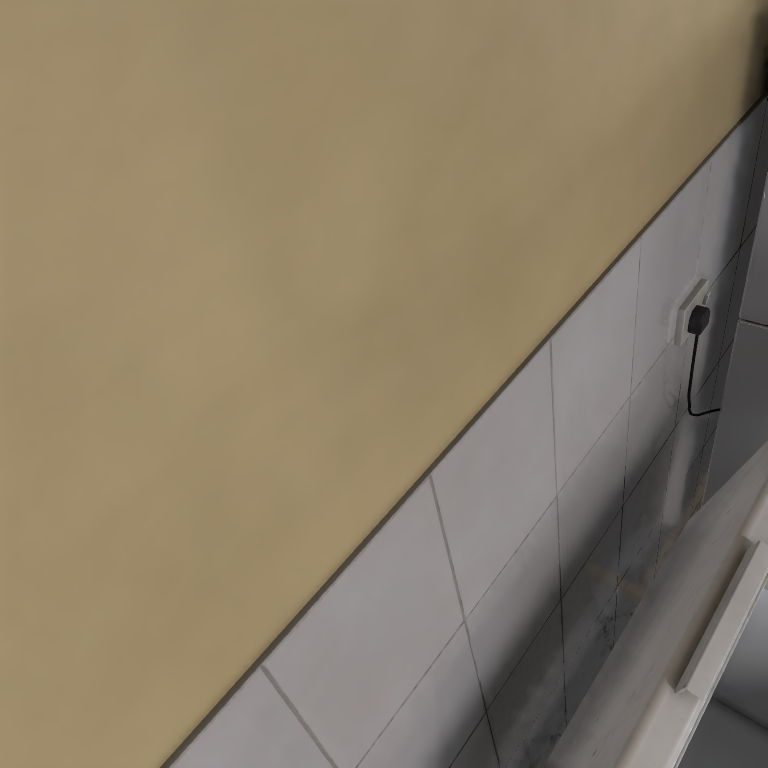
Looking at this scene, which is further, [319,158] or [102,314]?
[319,158]

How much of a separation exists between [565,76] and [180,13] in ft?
1.45

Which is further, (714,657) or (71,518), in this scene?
(714,657)

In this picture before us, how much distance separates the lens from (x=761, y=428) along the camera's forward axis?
4.686 ft

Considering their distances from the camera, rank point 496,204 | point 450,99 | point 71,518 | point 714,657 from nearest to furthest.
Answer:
1. point 71,518
2. point 450,99
3. point 496,204
4. point 714,657

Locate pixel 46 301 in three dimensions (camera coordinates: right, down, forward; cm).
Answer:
(-17.8, -4.3, 35.4)

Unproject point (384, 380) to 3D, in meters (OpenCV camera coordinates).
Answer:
(0.000, -0.003, 0.610)

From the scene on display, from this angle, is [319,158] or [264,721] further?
[264,721]

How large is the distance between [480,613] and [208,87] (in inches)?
31.66

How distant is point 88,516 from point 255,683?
269 mm

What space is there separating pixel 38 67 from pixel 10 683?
13.99 inches

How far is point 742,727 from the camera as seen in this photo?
1.75m

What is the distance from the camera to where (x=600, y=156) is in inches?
31.11

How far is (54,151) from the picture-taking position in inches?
13.10

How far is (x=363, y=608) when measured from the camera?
0.70 m

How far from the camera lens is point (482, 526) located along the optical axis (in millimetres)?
868

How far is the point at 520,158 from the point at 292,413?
0.34 meters

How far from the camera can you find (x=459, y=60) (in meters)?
0.54

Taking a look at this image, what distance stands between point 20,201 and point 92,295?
62 millimetres

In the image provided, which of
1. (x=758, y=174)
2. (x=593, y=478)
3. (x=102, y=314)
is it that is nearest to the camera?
(x=102, y=314)

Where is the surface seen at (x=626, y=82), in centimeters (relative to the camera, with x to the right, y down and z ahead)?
(28.1, -34.9, 77.8)

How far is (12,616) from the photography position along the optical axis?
1.317 feet

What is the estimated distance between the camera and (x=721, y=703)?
1.79 meters
